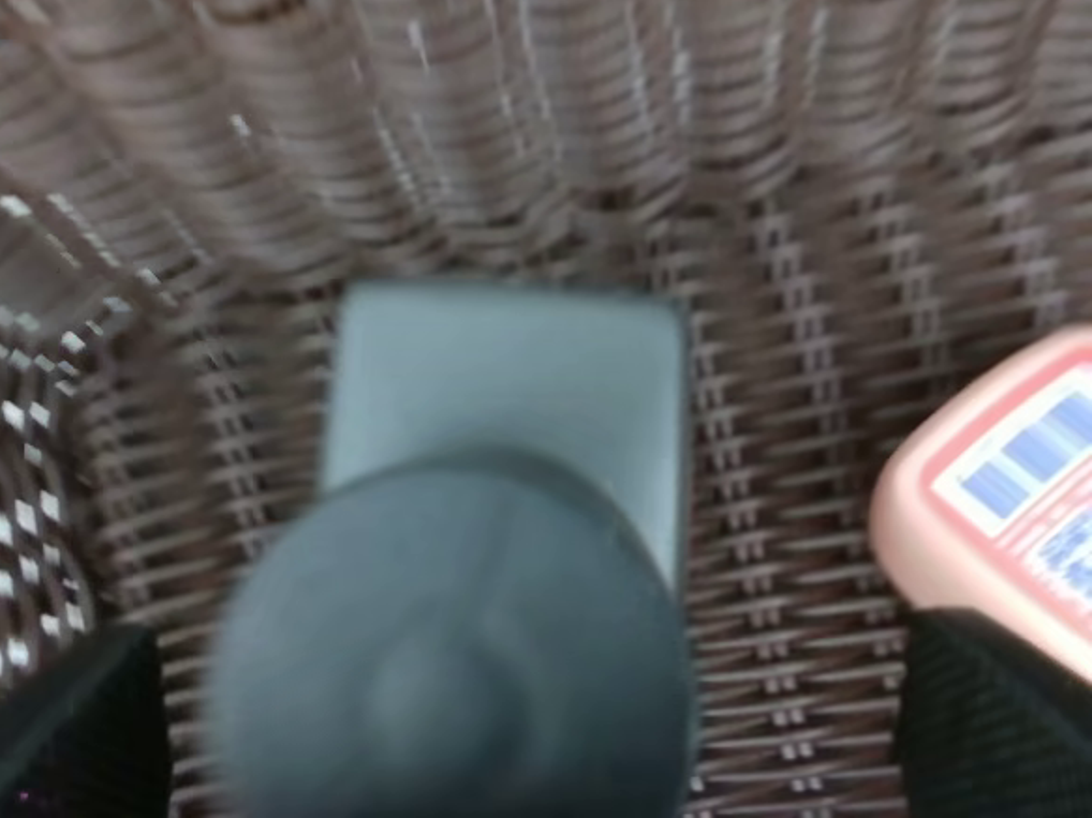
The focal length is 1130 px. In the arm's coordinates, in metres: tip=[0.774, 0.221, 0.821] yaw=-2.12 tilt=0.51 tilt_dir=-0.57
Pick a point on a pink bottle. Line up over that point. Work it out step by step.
Pink bottle: at (982, 508)
Where the gripper would land: (533, 652)
Error right in the picture ~ 0.065 m
Error up in the picture ~ 0.014 m
Picture right, in the arm's axes = (cos(yaw), sin(yaw)) = (cos(-2.12), sin(-2.12)) = (-0.522, -0.853)
Picture up, in the arm's axes = (-sin(yaw), cos(yaw)) = (0.853, -0.522)
Move = error right * picture right + error up * picture up = 0.065 * (-0.522, -0.853) + 0.014 * (0.853, -0.522) = (-0.022, -0.063) m
Target = tip + move = (0.774, 0.221) + (-0.022, -0.063) = (0.752, 0.158) m
Length of the move = sqrt((-0.022)**2 + (-0.063)**2) = 0.067 m
Already lined up (within 0.02 m)? 0.067 >= 0.02, so no
